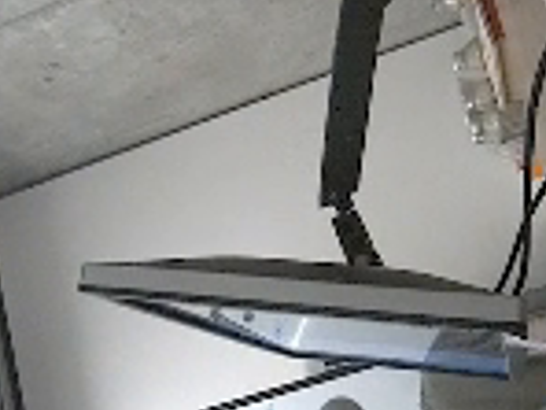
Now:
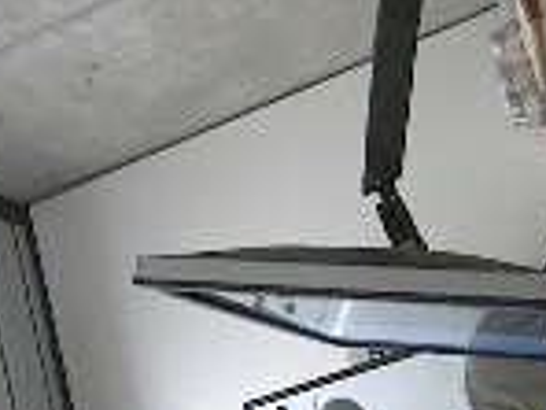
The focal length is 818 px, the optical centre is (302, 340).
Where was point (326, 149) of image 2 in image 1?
[286, 159]
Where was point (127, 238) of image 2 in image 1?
[85, 241]
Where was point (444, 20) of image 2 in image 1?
[400, 38]
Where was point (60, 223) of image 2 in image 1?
[17, 223]
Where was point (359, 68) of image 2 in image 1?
[321, 79]
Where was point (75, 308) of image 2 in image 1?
[30, 311]
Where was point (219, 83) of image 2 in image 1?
[182, 87]
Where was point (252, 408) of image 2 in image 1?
out of view
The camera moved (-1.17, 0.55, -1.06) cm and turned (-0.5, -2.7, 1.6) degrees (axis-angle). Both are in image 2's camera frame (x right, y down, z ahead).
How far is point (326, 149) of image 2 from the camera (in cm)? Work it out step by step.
Same point in image 1: (286, 159)
Lens distortion: small, but non-square pixels can throw off triangulation
Depth ≈ 249.3 cm
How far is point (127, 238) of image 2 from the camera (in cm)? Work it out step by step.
Same point in image 1: (85, 241)
Lens distortion: small, but non-square pixels can throw off triangulation
Depth ≈ 262.5 cm
